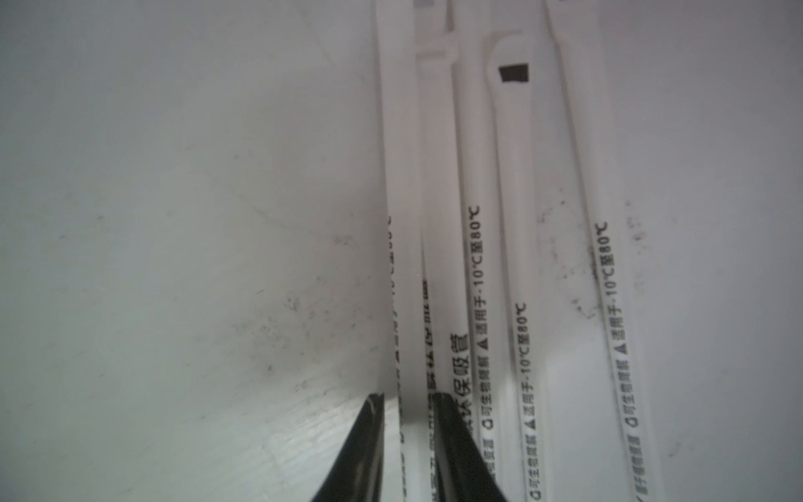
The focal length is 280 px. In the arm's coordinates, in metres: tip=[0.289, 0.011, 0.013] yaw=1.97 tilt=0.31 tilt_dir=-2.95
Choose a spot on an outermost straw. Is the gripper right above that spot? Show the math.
Outermost straw: pixel (399, 261)
Spot straight below the gripper: (402, 406)
Offset right in the picture: about -0.001 m
Offset up in the picture: about 0.047 m
Picture right, in the arm's axes = (cos(yaw), sin(yaw)) = (cos(1.97), sin(1.97)) = (-0.389, 0.921)
Picture up, in the arm's axes = (-sin(yaw), cos(yaw)) = (-0.921, -0.389)
Move = offset right * picture right + offset up * picture up = -0.001 * (-0.389, 0.921) + 0.047 * (-0.921, -0.389) = (-0.043, -0.019) m
Target = tip + move = (0.289, 0.011) + (-0.043, -0.019) = (0.246, -0.008) m
Length of the move = sqrt((-0.043)^2 + (-0.019)^2) = 0.047 m
Lined up (within 0.02 m)? 0.047 >= 0.02, so no
